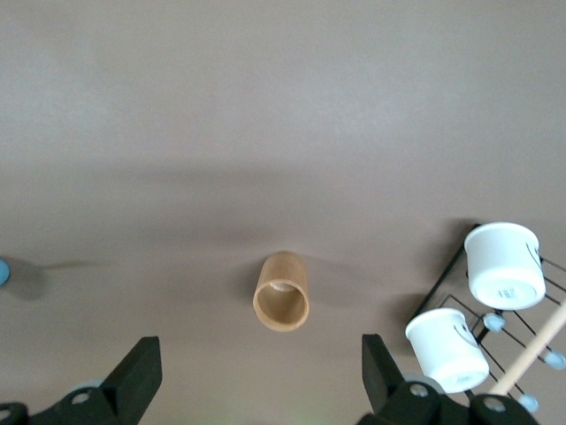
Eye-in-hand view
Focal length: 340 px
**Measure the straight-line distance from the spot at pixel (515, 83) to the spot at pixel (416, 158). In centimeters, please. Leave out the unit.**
18.2

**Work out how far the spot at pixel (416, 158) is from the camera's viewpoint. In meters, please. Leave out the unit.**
0.558

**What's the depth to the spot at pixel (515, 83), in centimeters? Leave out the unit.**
52.4

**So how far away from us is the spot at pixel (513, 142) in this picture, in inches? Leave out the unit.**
21.4

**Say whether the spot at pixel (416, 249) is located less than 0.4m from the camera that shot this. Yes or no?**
no

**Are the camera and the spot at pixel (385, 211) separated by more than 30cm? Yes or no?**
yes

